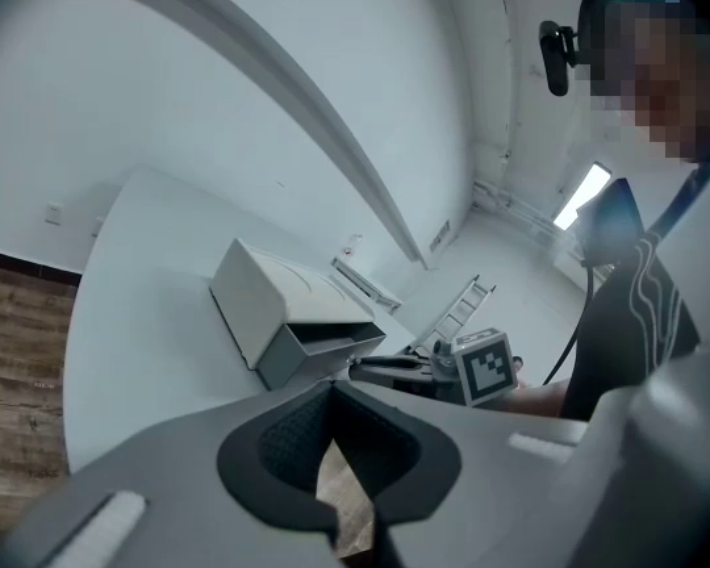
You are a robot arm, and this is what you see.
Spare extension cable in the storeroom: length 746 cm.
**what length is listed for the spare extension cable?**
The spare extension cable is listed at 746 cm.

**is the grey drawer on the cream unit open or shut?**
The grey drawer is open.

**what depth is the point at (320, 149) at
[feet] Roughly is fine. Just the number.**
4

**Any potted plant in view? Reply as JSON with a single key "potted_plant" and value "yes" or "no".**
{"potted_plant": "no"}

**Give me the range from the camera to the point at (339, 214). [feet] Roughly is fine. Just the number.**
5

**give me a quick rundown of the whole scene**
A wide-angle view from a gripper shows a white table with a cream box-shaped unit that has a grey drawer. A person in dark clothing is on the right, near a second gripper carrying a cube with a black-and-white marker. Behind them are white walls, a ladder and a bright ceiling light, with wood-look flooring at the left.

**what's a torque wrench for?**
It tightens a bolt or nut to a specific torque.

